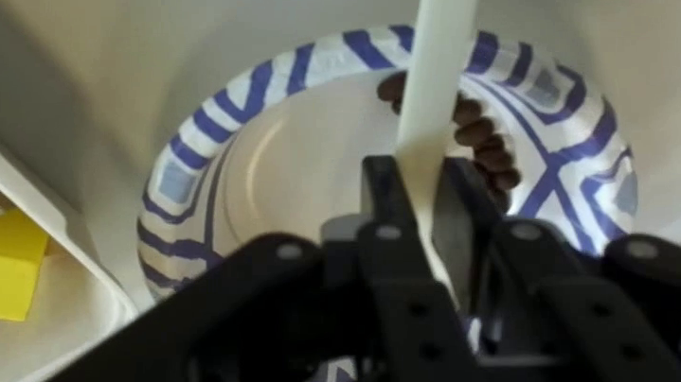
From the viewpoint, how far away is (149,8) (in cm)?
19.5

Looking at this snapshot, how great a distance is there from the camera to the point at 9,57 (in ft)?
0.652

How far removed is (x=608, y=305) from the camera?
103mm

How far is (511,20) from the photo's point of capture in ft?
0.698

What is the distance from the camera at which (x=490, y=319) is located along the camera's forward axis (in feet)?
0.445

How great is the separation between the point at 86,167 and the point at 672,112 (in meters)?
0.198

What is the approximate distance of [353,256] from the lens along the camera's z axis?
130mm

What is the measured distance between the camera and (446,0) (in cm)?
14.8

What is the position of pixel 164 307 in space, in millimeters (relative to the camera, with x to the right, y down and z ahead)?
(-26, 17, 104)

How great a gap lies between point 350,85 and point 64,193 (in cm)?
10.4

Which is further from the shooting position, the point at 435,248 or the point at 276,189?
the point at 276,189

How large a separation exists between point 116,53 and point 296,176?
0.237ft

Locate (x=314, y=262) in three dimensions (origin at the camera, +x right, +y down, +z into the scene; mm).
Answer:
(-4, 12, 118)

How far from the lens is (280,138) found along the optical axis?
22.6cm

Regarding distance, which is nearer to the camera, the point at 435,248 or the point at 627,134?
the point at 435,248

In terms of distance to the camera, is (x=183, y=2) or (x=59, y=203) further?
(x=59, y=203)

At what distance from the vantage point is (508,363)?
10.0 centimetres

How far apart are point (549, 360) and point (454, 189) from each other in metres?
0.059

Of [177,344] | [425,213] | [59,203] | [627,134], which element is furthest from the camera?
[627,134]

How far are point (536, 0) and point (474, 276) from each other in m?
0.106

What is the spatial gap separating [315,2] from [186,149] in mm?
59

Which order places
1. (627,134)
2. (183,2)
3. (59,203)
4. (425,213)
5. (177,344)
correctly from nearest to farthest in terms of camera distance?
1. (177,344)
2. (425,213)
3. (183,2)
4. (59,203)
5. (627,134)

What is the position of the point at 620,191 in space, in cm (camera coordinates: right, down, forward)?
(7.7, 0.0, 19.9)
